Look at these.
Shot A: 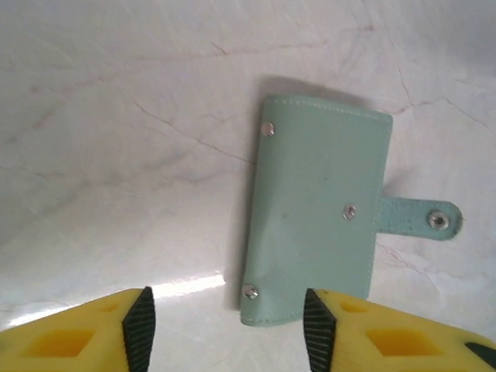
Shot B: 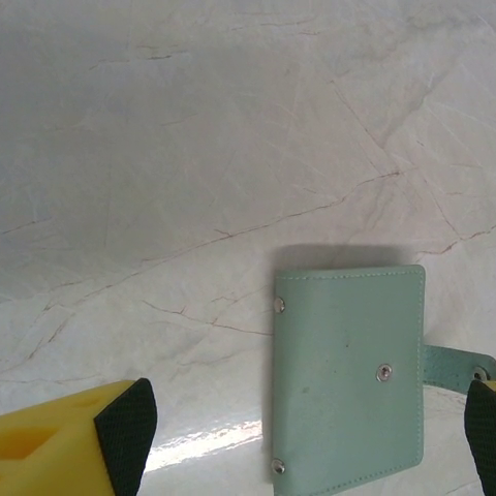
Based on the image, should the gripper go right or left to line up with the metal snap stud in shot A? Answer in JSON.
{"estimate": "right"}

